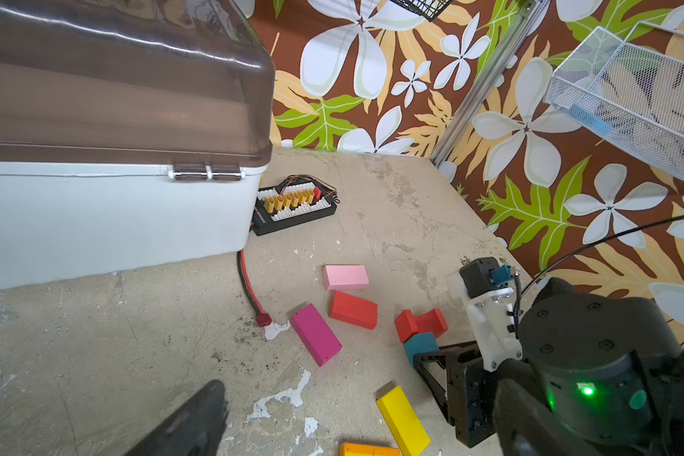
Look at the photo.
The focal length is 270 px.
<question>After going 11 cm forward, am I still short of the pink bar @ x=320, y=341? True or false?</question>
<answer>true</answer>
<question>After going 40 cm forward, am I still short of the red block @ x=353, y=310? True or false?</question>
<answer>false</answer>
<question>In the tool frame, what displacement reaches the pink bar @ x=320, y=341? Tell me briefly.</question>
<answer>You'd move 42 mm left, 139 mm down and 164 mm forward.</answer>
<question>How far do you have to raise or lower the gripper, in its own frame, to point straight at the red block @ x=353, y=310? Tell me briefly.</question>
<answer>It's 138 mm down in the gripper's frame.</answer>
